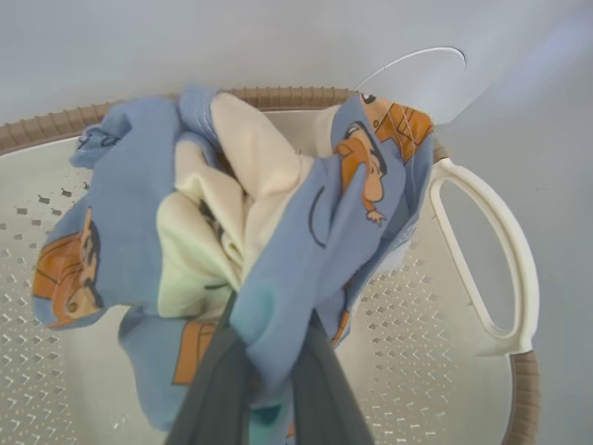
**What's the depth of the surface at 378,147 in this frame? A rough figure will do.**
Roughly 108 mm

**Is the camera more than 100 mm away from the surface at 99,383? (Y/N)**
Y

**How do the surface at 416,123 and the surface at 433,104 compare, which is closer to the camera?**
The surface at 416,123

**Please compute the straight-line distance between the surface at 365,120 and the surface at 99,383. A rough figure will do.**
Roughly 249 mm

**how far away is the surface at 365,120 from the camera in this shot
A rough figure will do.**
Roughly 117 mm

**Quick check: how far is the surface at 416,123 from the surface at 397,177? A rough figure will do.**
Roughly 37 mm

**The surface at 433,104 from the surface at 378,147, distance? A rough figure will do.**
Roughly 277 mm

